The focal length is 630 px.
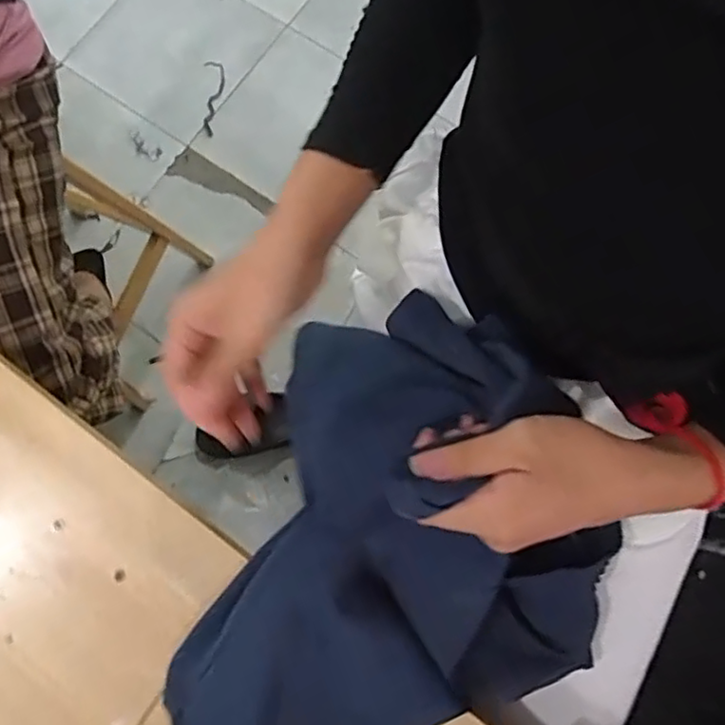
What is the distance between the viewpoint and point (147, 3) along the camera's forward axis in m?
1.49

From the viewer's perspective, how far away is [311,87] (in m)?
1.47

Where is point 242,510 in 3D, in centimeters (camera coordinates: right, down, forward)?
(-22.8, 27.0, 121.6)

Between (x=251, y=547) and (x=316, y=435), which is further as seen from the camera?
(x=251, y=547)

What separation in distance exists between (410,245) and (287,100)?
43.44 inches

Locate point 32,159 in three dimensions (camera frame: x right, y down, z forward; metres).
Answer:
(-0.336, -0.206, 0.598)

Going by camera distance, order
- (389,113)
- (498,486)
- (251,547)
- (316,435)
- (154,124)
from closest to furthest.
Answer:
(498,486)
(389,113)
(316,435)
(251,547)
(154,124)

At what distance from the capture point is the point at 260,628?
500 millimetres

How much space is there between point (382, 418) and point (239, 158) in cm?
113.7

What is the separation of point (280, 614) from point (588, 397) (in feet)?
0.95

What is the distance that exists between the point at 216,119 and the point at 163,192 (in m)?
0.22

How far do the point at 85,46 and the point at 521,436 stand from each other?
1.56 metres

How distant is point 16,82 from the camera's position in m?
0.58

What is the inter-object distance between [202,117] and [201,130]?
36 mm

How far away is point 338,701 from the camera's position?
19.50 inches

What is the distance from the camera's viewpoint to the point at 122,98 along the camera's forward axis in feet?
4.75

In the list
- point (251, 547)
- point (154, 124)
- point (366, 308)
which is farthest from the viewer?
point (154, 124)

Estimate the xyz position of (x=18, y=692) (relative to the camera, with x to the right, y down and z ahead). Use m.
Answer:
(-0.274, 0.258, 0.521)

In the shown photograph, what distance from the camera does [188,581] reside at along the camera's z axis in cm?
53.1

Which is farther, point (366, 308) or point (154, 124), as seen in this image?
point (154, 124)

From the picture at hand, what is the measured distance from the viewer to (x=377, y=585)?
517 mm

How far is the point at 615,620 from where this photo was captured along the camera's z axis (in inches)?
23.37

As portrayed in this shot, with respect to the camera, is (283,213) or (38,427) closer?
(283,213)
